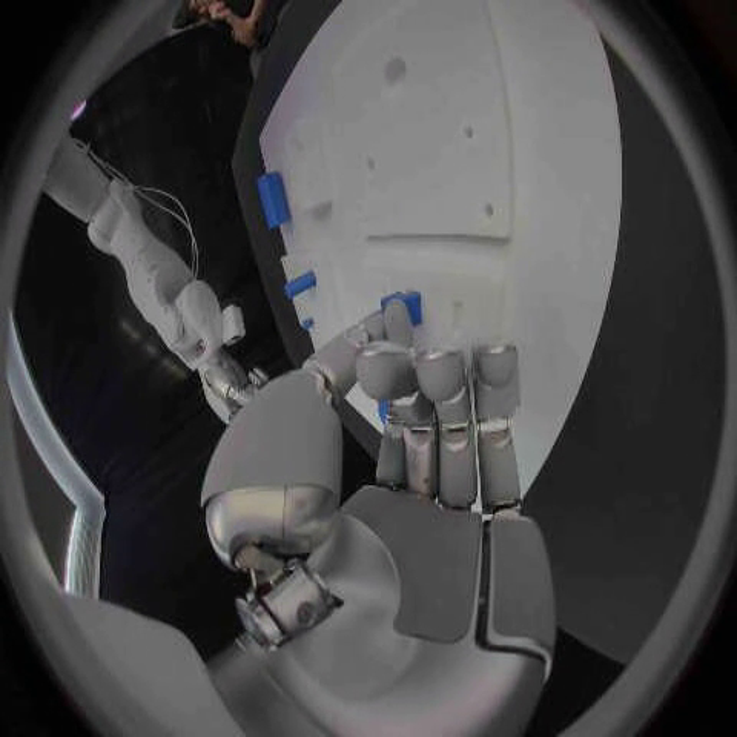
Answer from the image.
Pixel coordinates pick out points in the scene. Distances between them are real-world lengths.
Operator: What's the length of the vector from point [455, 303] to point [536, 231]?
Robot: It comes to 5.7 cm.
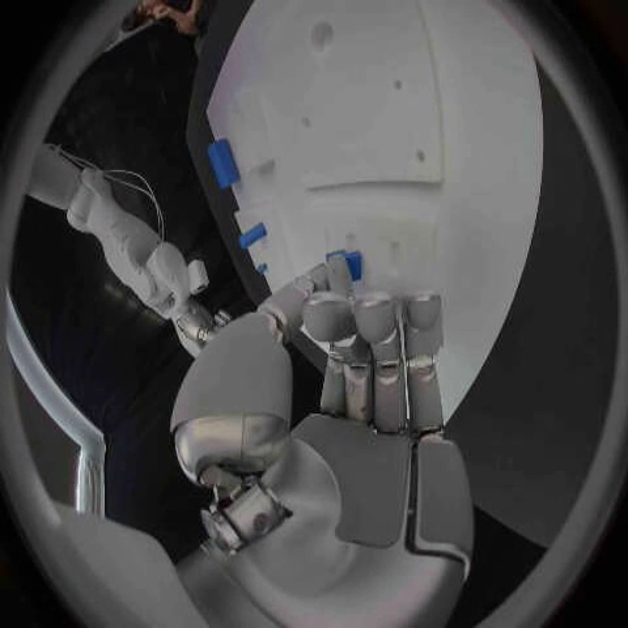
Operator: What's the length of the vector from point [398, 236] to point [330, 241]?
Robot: It comes to 6.8 cm.
